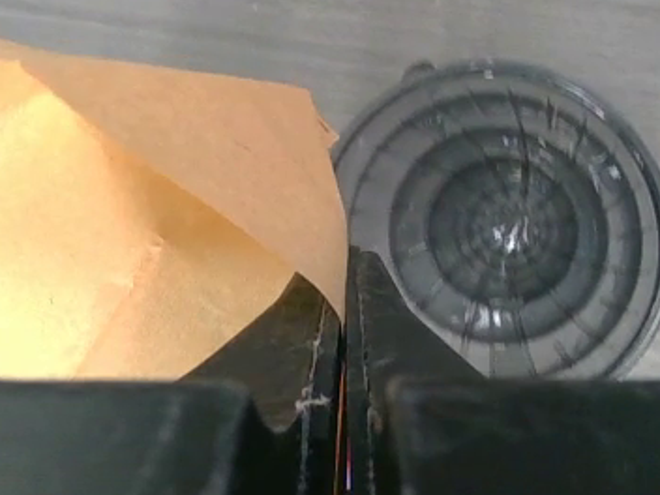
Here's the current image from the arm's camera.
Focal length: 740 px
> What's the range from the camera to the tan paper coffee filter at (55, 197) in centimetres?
15.0cm.
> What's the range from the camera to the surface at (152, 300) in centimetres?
14.8cm.
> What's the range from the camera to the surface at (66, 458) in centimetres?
3.3cm.
